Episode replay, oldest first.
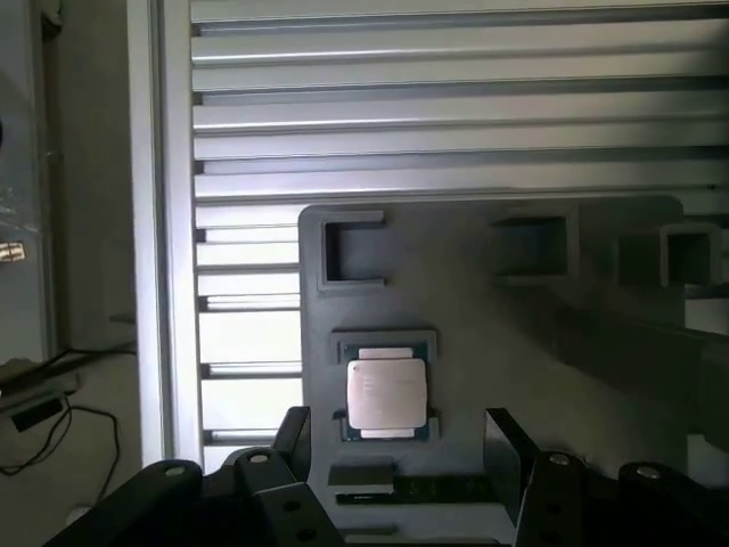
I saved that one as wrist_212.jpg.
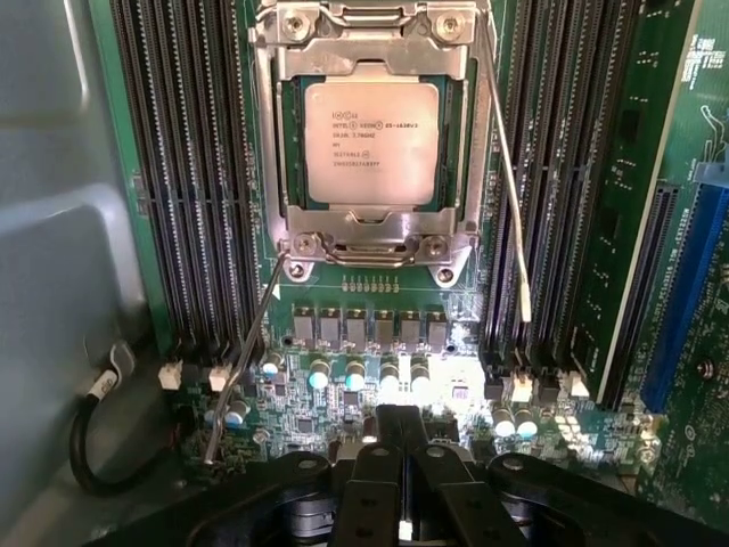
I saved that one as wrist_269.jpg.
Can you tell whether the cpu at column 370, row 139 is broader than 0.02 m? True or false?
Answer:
true
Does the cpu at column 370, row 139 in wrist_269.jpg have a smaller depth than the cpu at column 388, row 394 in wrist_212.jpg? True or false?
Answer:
true
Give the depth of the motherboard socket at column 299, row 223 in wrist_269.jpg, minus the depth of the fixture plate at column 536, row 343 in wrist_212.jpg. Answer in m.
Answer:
-0.091
